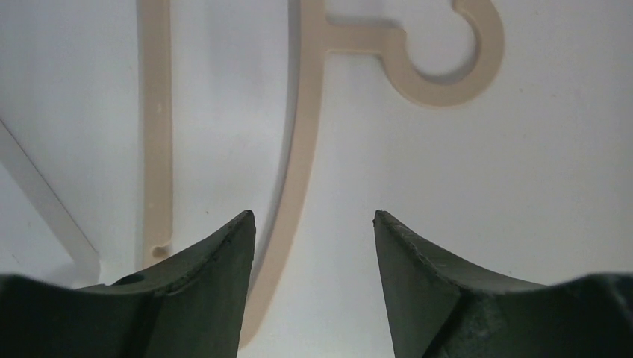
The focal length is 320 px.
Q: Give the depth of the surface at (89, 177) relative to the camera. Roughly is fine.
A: Depth: 21 centimetres.
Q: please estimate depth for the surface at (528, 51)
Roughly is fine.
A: 21 centimetres or so.
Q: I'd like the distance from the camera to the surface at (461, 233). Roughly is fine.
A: Depth: 22 centimetres.
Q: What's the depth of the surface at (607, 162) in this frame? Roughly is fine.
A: 22 centimetres from the camera.
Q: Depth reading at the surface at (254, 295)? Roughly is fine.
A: About 22 centimetres from the camera.
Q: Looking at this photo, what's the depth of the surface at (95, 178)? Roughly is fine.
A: Estimated at 21 centimetres.
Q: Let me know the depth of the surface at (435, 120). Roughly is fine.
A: Depth: 21 centimetres.
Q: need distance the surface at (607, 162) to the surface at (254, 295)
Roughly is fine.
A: My estimate is 26 centimetres.
